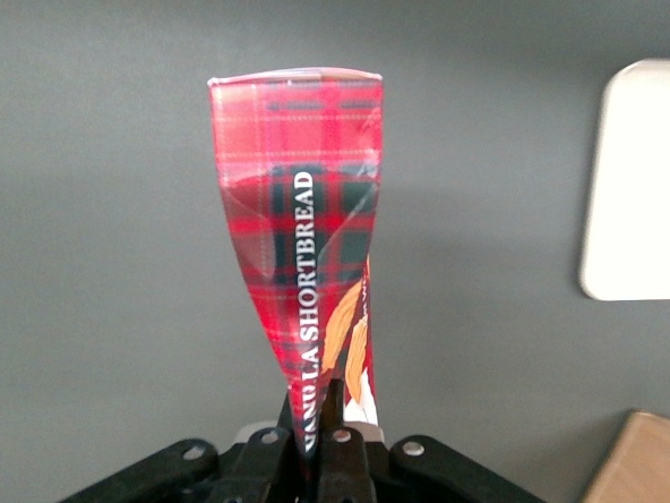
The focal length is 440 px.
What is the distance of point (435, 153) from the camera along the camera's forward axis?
47.0 centimetres

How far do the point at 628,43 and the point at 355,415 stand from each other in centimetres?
51.1

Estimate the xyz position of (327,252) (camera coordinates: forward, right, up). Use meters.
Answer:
(0.105, -0.002, 0.000)

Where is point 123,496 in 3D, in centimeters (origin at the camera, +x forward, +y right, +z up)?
(9.3, -4.5, -5.2)

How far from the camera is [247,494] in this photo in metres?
0.087

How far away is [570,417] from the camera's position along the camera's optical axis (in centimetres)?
55.7

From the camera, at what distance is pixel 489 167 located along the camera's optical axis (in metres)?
0.477

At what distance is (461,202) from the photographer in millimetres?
484

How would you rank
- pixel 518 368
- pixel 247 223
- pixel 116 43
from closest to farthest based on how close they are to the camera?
pixel 247 223
pixel 116 43
pixel 518 368

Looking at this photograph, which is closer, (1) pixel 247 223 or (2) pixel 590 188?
(1) pixel 247 223

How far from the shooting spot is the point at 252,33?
0.433 metres

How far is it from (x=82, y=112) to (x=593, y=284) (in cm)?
59.1

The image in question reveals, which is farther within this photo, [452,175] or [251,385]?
[251,385]

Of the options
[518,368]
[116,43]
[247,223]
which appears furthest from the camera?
[518,368]

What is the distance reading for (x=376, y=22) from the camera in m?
0.437

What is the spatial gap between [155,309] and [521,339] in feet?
1.408

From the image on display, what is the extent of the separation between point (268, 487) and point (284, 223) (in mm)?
56

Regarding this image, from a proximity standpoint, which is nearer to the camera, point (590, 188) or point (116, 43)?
point (116, 43)

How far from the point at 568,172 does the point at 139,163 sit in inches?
18.19

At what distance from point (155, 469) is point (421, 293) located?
427 mm

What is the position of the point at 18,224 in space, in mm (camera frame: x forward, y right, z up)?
(459, -327, 27)

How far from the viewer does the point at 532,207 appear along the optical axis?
1.608ft

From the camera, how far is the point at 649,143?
0.479 m
